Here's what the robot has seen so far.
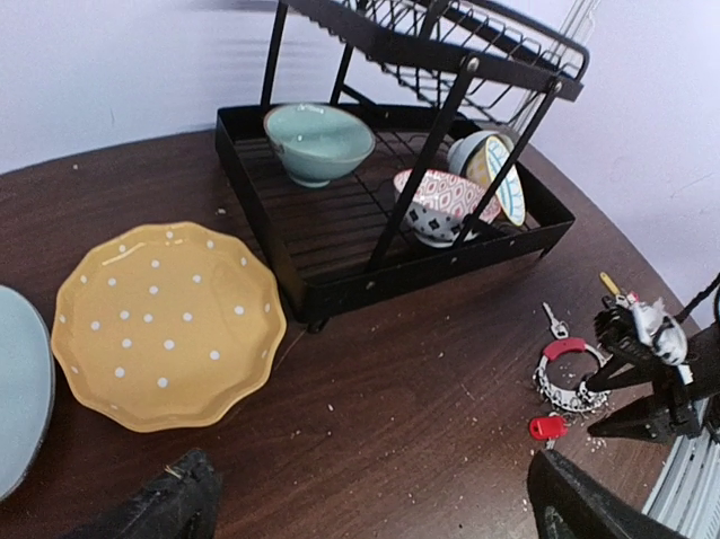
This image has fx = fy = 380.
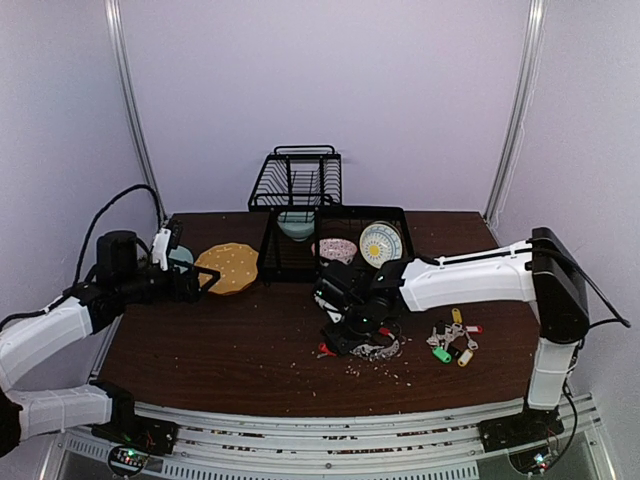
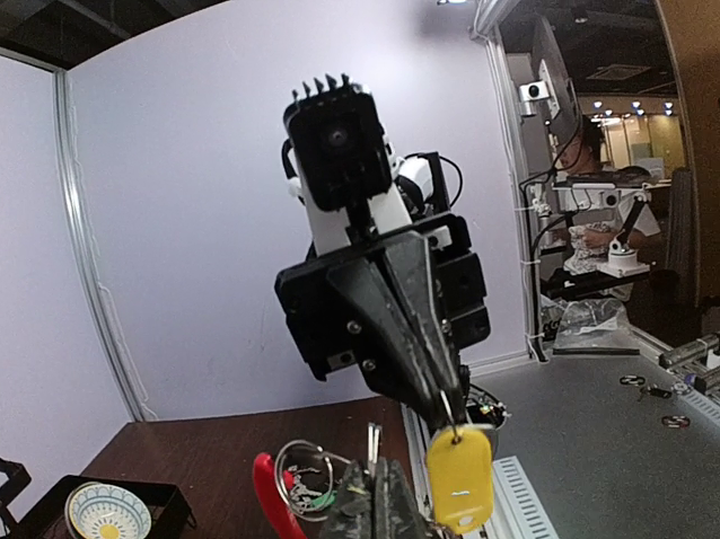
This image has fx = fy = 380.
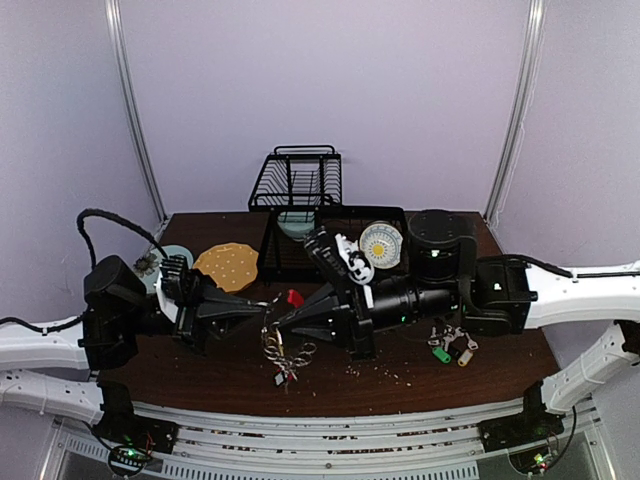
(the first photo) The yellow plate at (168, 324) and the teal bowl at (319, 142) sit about 25 centimeters from each other.
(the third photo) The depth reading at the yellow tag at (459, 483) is 10 centimeters.
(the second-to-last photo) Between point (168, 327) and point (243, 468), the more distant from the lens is point (168, 327).
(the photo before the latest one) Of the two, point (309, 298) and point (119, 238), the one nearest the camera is point (309, 298).
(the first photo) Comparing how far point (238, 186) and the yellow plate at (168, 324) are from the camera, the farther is point (238, 186).
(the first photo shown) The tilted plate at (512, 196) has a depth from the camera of 51 centimeters.
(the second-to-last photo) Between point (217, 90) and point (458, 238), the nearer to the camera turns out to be point (458, 238).
